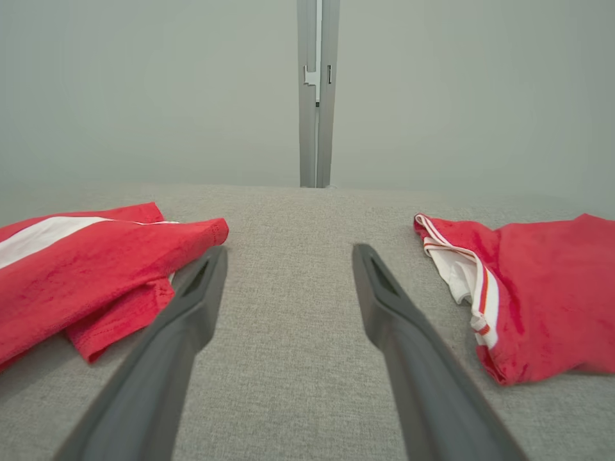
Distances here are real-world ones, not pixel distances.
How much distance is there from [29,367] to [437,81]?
73.6 centimetres

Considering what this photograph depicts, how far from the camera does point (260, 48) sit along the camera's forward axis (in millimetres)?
623

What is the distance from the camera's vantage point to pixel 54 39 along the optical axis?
2.089 feet

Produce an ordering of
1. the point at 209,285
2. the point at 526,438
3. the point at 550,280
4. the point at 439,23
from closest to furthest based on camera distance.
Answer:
the point at 209,285 → the point at 526,438 → the point at 550,280 → the point at 439,23

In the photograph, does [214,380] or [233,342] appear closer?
[214,380]

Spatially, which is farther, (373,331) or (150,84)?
(150,84)

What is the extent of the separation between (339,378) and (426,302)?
10.0cm

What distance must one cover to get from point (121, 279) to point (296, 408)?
15.2 centimetres

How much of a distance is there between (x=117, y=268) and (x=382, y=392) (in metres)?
0.205

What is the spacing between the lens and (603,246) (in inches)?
11.47

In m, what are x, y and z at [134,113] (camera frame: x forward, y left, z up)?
(0.716, 0.413, 0.282)

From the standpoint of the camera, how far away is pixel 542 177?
0.710 metres

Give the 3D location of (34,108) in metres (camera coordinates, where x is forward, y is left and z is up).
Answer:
(0.731, 0.701, 0.316)

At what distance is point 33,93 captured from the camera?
709mm

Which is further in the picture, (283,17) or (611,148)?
(611,148)

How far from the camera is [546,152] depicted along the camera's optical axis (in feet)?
2.238

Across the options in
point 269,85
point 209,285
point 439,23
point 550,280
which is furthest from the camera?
point 269,85

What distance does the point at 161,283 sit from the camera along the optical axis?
23.8cm

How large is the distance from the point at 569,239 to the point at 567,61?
1.632 feet

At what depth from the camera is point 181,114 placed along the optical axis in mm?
708

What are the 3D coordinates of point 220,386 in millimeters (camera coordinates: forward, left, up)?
(196, 55, -100)

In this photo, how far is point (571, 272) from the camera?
0.832ft

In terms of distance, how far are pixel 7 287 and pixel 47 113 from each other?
802 millimetres
